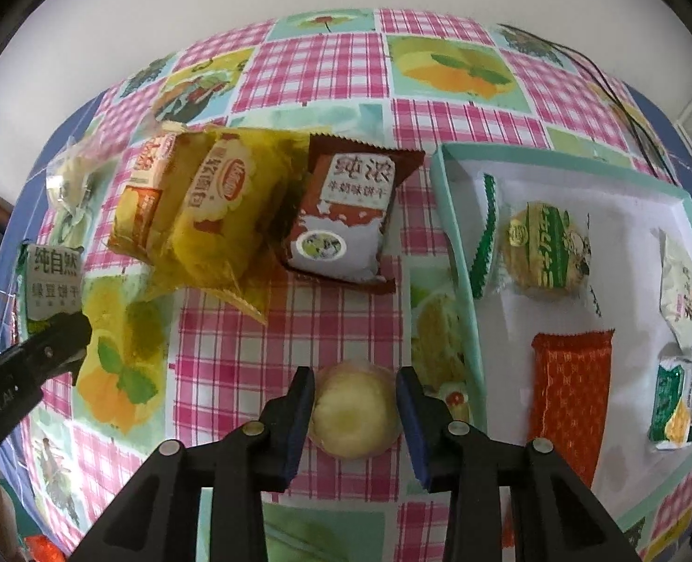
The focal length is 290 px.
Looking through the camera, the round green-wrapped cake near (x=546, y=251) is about 11.3 cm away.
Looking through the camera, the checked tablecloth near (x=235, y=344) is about 13.6 cm away.
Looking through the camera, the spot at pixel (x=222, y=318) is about 14.1 cm away.
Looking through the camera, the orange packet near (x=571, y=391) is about 9.9 cm away.
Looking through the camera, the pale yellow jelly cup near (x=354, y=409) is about 9.9 cm away.
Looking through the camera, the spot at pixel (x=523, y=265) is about 11.4 cm away.
